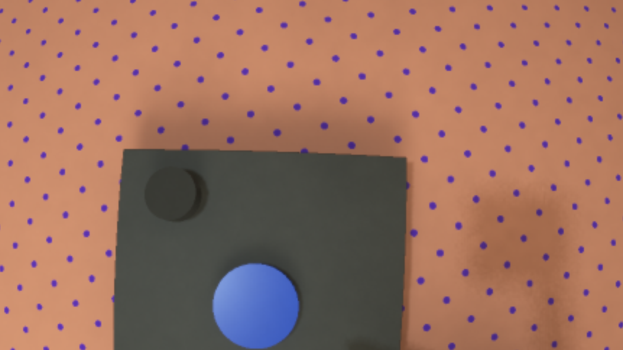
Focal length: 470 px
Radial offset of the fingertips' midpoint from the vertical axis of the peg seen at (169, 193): 0.09 m
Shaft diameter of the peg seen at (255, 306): 0.04 m
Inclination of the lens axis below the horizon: 80 deg
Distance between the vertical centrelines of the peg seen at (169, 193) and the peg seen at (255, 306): 0.07 m
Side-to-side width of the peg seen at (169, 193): 0.03 m
